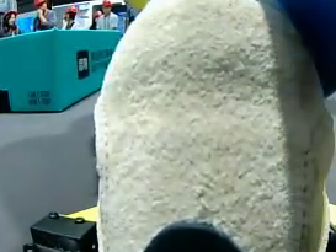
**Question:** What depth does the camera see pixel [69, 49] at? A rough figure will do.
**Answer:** The distance between the lens and pixel [69, 49] is 0.44 metres.

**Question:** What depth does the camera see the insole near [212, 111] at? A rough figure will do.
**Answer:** The distance between the lens and the insole near [212, 111] is 0.05 metres.

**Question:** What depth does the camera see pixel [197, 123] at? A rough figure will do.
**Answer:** The distance between the lens and pixel [197, 123] is 0.05 metres.

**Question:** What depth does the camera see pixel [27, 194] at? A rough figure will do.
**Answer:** The distance between the lens and pixel [27, 194] is 0.19 metres.

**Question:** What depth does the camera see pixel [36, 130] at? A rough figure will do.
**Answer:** The distance between the lens and pixel [36, 130] is 0.35 metres.

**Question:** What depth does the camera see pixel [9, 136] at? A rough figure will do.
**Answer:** The distance between the lens and pixel [9, 136] is 0.33 metres.

